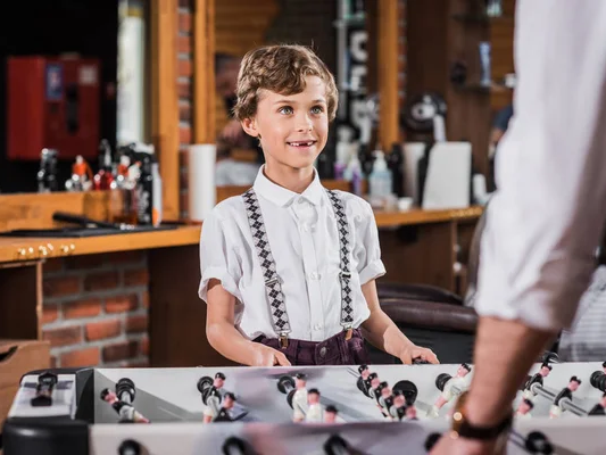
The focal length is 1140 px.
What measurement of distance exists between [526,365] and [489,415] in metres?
0.07

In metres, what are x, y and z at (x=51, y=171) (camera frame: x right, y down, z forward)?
(-0.89, -0.20, 4.03)

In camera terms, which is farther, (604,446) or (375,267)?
(375,267)

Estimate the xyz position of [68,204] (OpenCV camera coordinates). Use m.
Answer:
(-0.81, -0.08, 3.97)

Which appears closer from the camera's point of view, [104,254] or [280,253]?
[280,253]

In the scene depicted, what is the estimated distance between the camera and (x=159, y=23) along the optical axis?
168 inches

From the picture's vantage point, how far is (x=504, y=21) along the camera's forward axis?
809 centimetres

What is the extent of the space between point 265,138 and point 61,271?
1.93 metres

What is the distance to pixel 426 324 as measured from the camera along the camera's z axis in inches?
133

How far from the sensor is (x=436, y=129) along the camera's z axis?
240 inches

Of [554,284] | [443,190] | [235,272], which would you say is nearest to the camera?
[554,284]

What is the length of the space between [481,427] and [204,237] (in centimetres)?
124

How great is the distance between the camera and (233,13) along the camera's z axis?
560 cm

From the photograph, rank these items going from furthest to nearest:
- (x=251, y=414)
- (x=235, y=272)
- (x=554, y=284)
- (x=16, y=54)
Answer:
(x=16, y=54)
(x=235, y=272)
(x=251, y=414)
(x=554, y=284)

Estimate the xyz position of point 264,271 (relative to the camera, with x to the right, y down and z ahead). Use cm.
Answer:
(-8, 9, 225)

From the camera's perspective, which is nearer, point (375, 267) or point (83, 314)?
point (375, 267)

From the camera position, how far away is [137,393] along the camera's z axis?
5.86 feet

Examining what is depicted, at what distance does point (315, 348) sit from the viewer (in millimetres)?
2217

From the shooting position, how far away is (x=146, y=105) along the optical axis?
4.55 meters

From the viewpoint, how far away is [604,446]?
1408mm

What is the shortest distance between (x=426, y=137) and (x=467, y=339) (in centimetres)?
290

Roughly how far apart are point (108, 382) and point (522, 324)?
907 millimetres

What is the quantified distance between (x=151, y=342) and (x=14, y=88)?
265 cm
